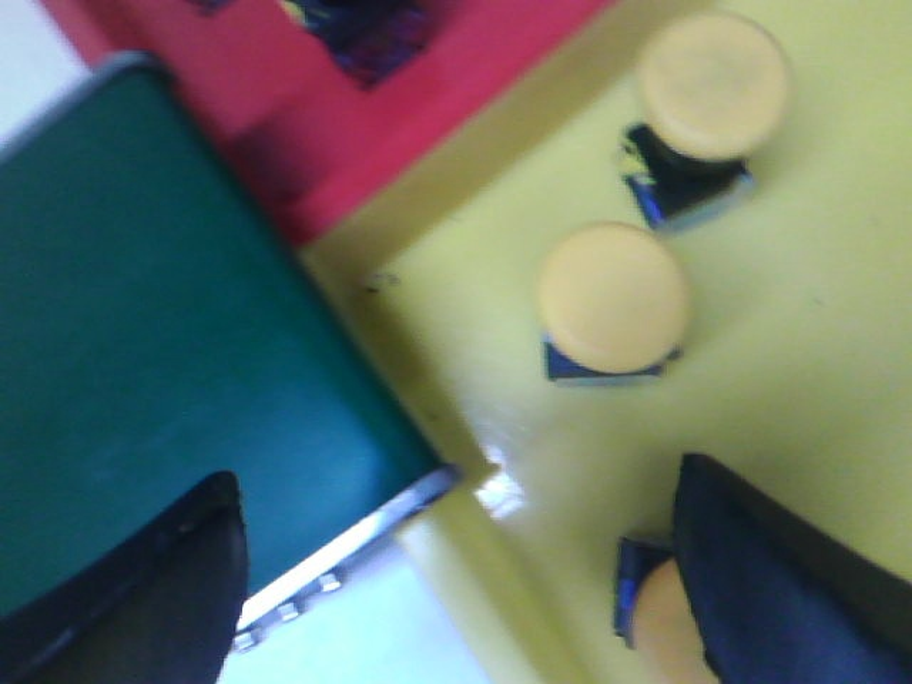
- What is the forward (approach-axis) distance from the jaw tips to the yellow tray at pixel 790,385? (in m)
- 0.118 meters along the approach axis.
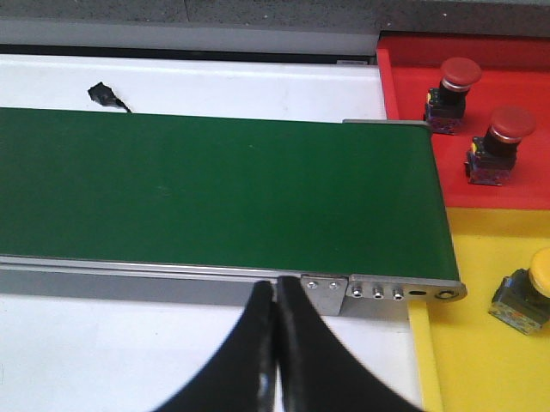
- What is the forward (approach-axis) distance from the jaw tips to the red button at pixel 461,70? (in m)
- 0.329 meters along the approach axis.
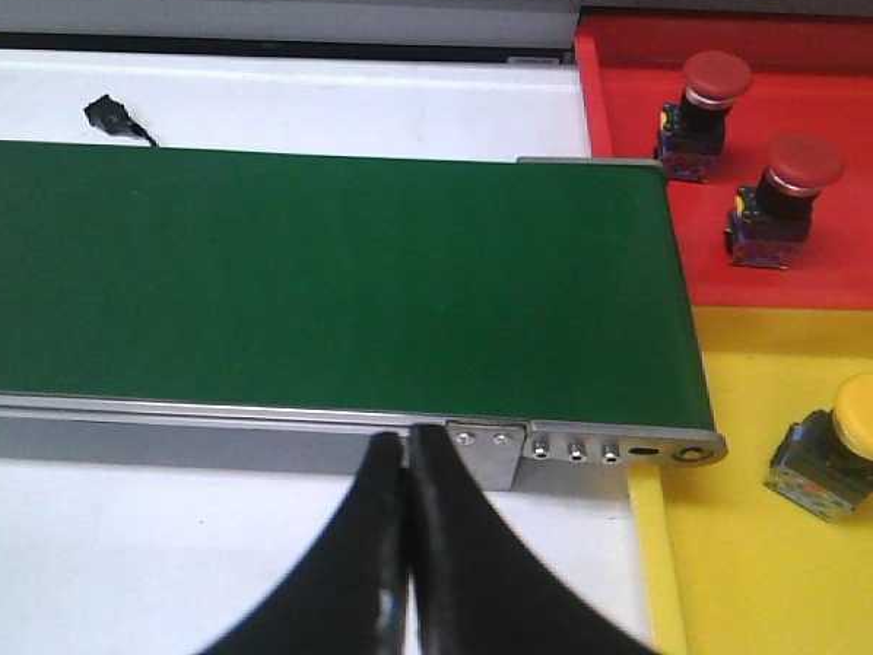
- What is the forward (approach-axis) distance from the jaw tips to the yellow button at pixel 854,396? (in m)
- 0.160 meters along the approach axis.
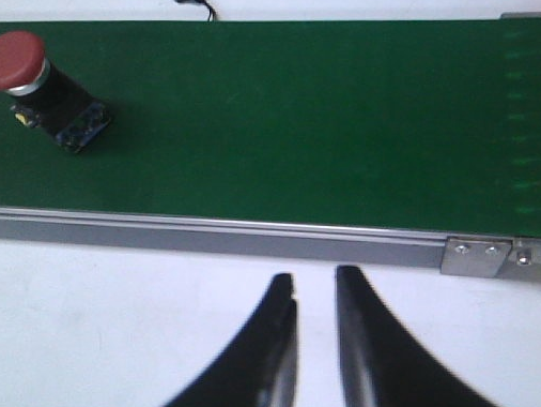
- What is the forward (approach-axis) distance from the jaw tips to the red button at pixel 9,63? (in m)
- 0.183 meters along the approach axis.
